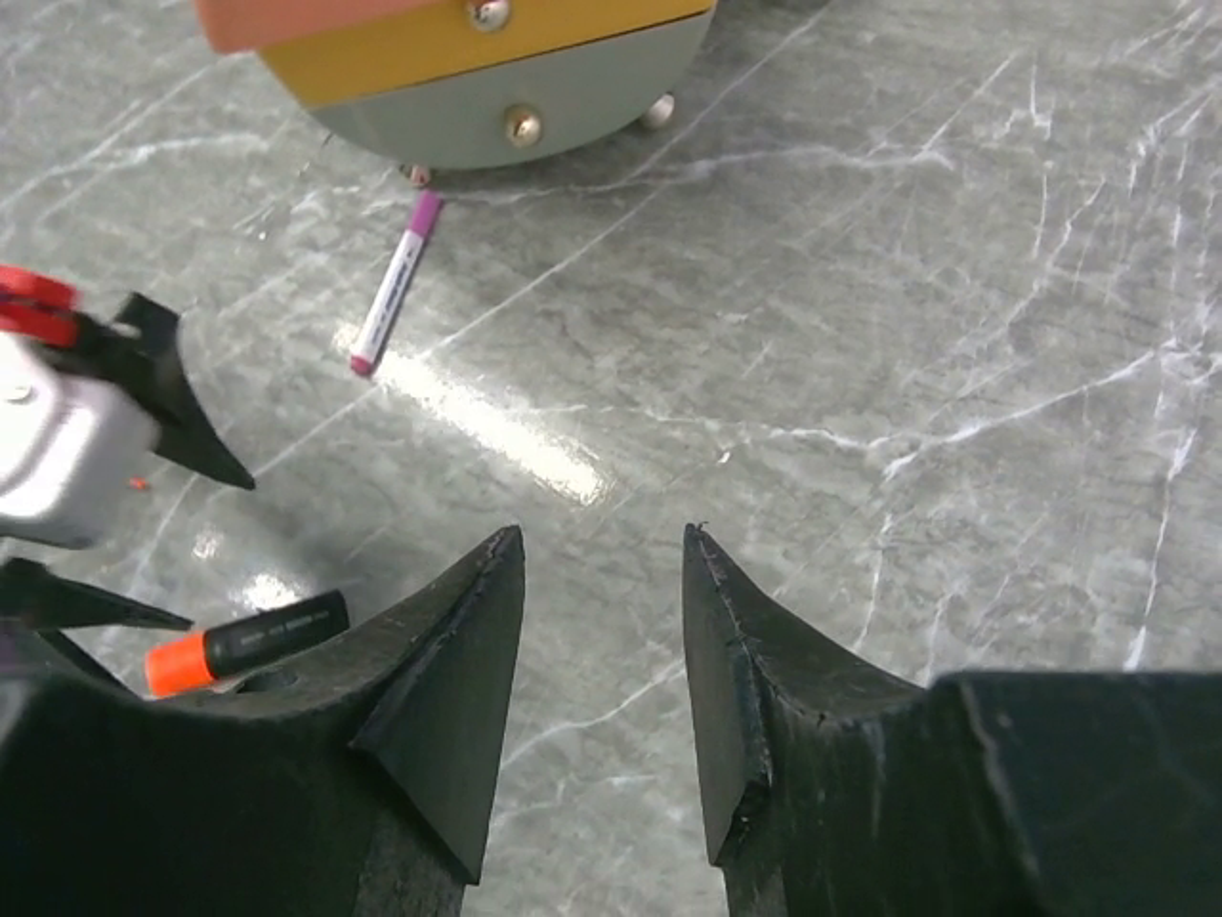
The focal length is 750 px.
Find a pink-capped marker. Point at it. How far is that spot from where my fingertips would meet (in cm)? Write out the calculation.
Where the fingertips would meet: pixel (598, 548), depth: about 14.9 cm
Pink-capped marker: pixel (379, 319), depth: about 44.4 cm
Ahead = object depth - fingertip depth = 44.4 - 14.9 = 29.5 cm
Right of the fingertips: about -14.1 cm
Down from the fingertips: about -9.8 cm
Straight-line distance = sqrt(ahead^2 + right^2 + down^2) = sqrt(29.5^2 + (-14.1)^2 + (-9.8)^2) = 34.1 cm
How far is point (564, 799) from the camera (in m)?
0.368
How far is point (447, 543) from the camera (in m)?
0.411
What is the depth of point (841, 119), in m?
0.464
